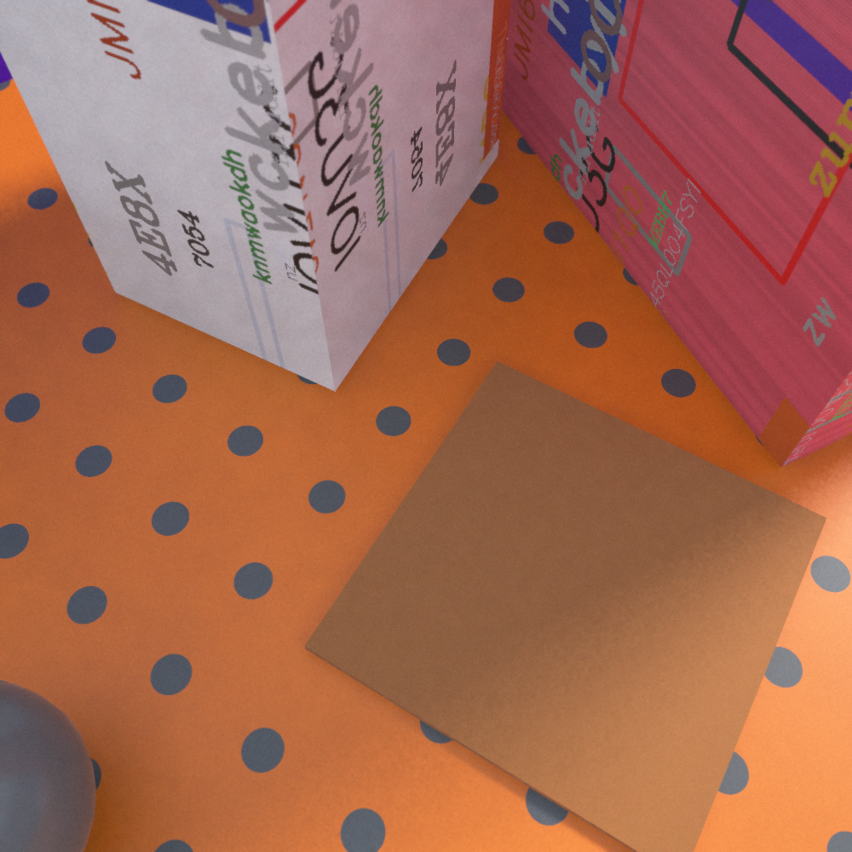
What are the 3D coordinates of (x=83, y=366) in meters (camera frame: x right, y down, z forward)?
(-0.086, -0.015, 0.221)

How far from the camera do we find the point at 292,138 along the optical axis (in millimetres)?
149

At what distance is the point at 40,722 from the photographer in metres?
0.146

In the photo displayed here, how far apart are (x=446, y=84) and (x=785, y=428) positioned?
0.110m

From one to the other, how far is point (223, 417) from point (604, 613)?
100 mm

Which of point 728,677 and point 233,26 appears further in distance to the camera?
point 728,677

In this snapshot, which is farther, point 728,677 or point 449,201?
point 449,201

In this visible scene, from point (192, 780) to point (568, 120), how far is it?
18.3 centimetres

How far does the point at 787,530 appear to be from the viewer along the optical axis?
0.640 feet

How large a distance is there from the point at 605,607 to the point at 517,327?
7.7 cm

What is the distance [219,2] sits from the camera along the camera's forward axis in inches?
5.20

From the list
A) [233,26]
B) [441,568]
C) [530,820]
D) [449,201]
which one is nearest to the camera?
[233,26]

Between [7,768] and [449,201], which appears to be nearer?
[7,768]

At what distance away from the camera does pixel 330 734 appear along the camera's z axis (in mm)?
175

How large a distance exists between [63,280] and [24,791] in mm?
142

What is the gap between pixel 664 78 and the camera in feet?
0.622

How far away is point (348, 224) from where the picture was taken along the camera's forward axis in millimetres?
183

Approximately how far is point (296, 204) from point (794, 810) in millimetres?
149

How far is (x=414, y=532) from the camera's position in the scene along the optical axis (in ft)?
0.640

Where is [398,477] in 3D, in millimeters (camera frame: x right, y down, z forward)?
(-6, 12, 205)

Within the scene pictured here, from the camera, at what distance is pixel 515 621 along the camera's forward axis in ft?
0.605

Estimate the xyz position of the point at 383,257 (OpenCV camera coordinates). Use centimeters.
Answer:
(-1.0, -4.0, 20.9)

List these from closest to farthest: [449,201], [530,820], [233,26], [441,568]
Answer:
1. [233,26]
2. [530,820]
3. [441,568]
4. [449,201]
